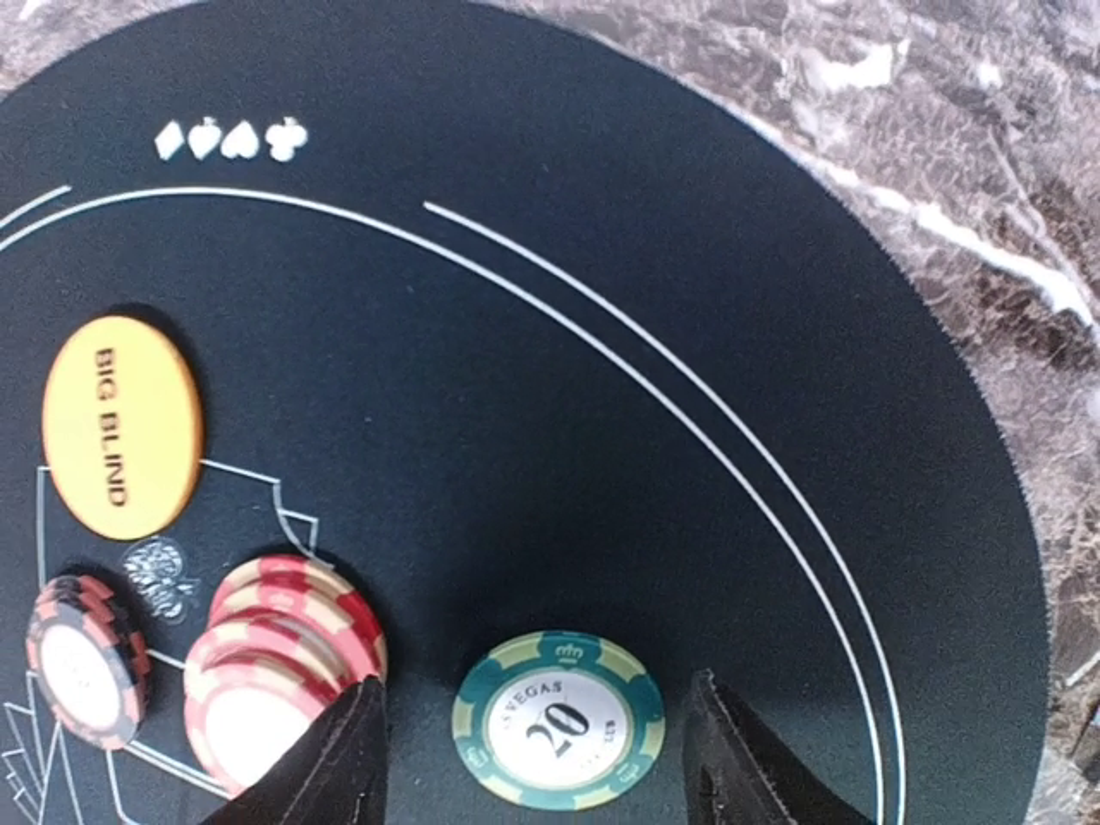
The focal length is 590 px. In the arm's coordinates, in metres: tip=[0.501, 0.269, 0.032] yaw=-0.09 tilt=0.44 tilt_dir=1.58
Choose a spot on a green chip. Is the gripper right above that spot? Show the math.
Green chip: at (559, 712)
Where the gripper would land: (537, 700)
Error right in the picture ~ 0.004 m
Error up in the picture ~ -0.003 m
Picture right, in the arm's axes = (cos(yaw), sin(yaw)) = (cos(-0.09), sin(-0.09)) = (0.996, -0.090)
Picture up, in the arm's axes = (-sin(yaw), cos(yaw)) = (0.090, 0.996)
Move = error right * picture right + error up * picture up = 0.004 * (0.996, -0.090) + (-0.003) * (0.090, 0.996) = (0.004, -0.003) m
Goal = tip + move = (0.501, 0.269) + (0.004, -0.003) = (0.505, 0.266) m
Length of the move = sqrt(0.004**2 + (-0.003)**2) = 0.005 m
Lined up (within 0.02 m)? 0.005 < 0.02, so yes
